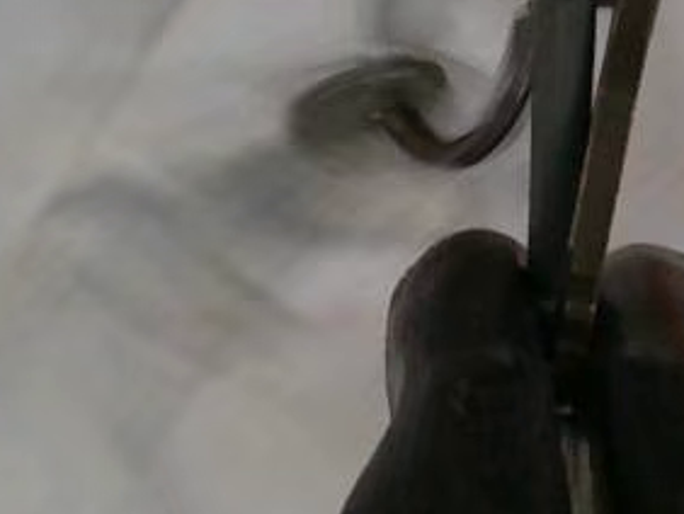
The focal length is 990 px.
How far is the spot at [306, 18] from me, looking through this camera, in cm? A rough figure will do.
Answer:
67 centimetres
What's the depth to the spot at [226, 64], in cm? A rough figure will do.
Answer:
69 centimetres
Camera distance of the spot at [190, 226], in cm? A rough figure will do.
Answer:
68 centimetres
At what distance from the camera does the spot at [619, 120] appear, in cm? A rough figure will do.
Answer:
7 centimetres
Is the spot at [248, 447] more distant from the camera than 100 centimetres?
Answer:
No
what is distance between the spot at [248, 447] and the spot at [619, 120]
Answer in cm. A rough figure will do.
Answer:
60 centimetres
